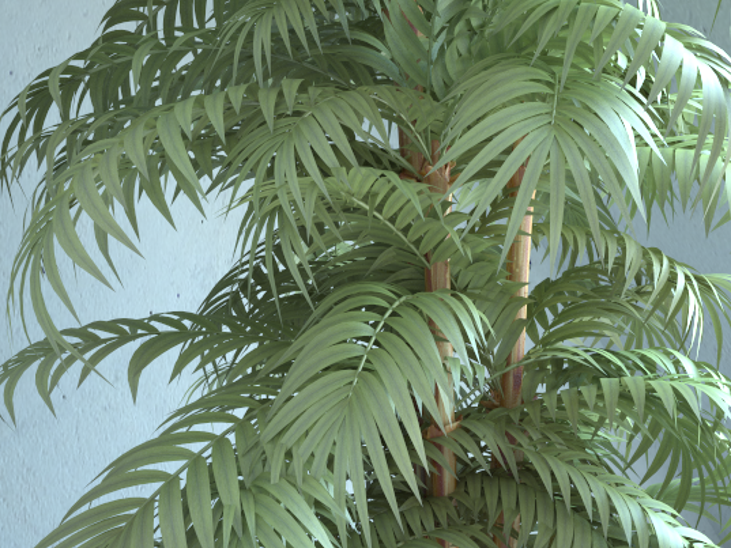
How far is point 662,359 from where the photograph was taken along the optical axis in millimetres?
1207

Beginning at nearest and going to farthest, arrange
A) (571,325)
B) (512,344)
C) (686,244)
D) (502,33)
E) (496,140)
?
(496,140) → (502,33) → (512,344) → (571,325) → (686,244)

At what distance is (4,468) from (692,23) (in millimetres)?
1373

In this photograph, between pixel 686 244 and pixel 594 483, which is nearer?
pixel 594 483

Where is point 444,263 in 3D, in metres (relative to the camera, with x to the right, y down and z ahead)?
(0.08, -0.01, 1.18)

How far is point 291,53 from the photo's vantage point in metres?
1.18

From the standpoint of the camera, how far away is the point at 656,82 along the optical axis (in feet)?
2.66

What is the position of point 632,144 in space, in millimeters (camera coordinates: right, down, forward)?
(209, -101, 942)

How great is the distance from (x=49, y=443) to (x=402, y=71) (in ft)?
3.90

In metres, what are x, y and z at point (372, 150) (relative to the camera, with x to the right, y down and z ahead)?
(0.01, -0.12, 1.17)

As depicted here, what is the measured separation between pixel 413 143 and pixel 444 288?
0.16 metres

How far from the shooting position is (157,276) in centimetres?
222

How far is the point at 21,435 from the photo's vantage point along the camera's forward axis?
2084mm

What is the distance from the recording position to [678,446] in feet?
4.24

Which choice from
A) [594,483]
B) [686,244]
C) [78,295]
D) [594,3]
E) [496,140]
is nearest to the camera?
[496,140]

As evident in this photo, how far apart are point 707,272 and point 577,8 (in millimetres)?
1526

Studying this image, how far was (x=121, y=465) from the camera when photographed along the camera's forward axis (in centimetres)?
97

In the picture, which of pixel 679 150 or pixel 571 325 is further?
pixel 571 325

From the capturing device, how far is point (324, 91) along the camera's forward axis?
1.07 meters

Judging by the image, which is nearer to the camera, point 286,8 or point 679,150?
point 679,150

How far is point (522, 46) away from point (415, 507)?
0.45 meters

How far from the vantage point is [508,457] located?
1172 mm

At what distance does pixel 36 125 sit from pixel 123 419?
106cm
